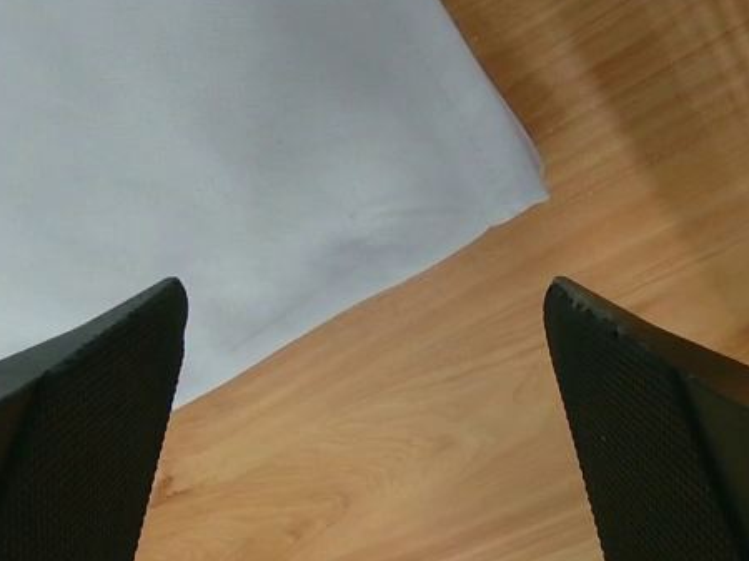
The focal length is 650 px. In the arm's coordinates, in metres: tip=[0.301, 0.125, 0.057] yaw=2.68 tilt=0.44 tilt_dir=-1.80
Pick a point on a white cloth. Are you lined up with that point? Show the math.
White cloth: pixel (152, 50)
Where the gripper would land: (384, 224)
Gap right in the image ≈ -0.063 m
Gap up in the image ≈ 0.049 m
Image right, in the arm's axes = (cos(yaw), sin(yaw)) = (cos(2.68), sin(2.68)) = (-0.895, 0.445)
Image up, in the arm's axes = (-sin(yaw), cos(yaw)) = (-0.445, -0.895)
Move = gap right × image right + gap up × image up = -0.063 × (-0.895, 0.445) + 0.049 × (-0.445, -0.895) = (0.035, -0.072) m
Goal = tip + move = (0.301, 0.125) + (0.035, -0.072) = (0.336, 0.053) m
Length of the move = √(0.035² + (-0.072)²) = 0.080 m
Lined up (within 0.02 m)? 0.080 ≥ 0.02, so no
